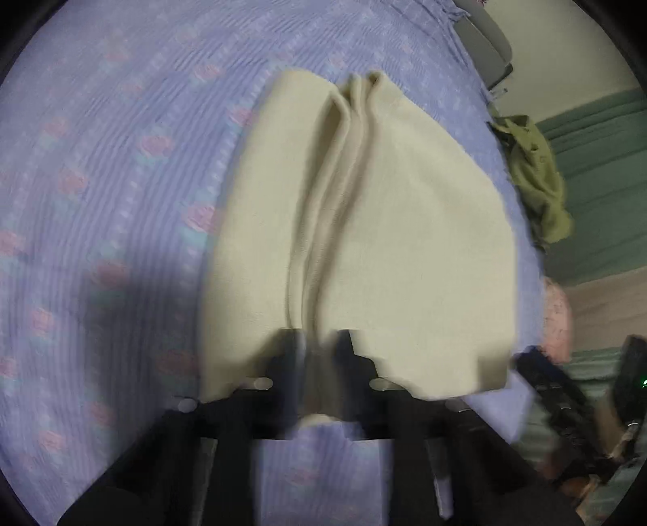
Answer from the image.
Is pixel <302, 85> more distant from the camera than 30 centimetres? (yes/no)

No.

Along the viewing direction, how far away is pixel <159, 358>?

3.6 inches.

